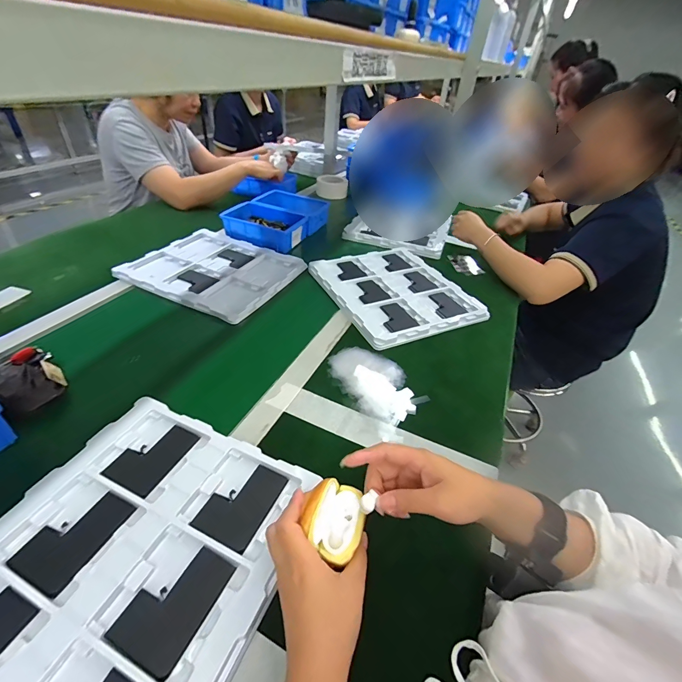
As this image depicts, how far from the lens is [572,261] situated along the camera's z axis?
2.504ft

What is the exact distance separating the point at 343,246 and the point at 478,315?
0.465m

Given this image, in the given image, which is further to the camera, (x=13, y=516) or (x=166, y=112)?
(x=166, y=112)

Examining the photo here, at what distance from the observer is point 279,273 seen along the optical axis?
80.6cm

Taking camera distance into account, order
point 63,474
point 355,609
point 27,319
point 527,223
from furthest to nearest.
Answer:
point 527,223
point 27,319
point 63,474
point 355,609

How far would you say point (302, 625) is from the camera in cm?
27.3

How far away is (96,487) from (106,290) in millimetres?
453

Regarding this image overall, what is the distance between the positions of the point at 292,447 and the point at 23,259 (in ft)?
2.522

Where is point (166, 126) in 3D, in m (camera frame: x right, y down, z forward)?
(-0.557, -0.686, 1.118)

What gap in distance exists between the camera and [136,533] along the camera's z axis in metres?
0.347

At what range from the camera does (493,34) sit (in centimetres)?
164.4

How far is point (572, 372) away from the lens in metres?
0.981

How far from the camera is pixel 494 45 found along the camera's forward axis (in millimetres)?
1728

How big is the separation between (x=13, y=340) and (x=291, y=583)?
1.910 ft

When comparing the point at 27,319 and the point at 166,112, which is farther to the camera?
the point at 166,112

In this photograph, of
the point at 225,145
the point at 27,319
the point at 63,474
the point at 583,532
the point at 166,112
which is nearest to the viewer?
the point at 583,532

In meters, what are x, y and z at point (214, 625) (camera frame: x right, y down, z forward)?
(-0.109, 0.245, 0.302)

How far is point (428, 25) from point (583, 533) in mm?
1247

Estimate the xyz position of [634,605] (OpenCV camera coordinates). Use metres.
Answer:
(0.191, 0.172, 0.228)

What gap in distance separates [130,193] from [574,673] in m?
1.381

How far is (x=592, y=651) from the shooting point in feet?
0.714

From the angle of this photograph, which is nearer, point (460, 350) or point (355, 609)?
point (355, 609)

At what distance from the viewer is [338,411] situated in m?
0.521
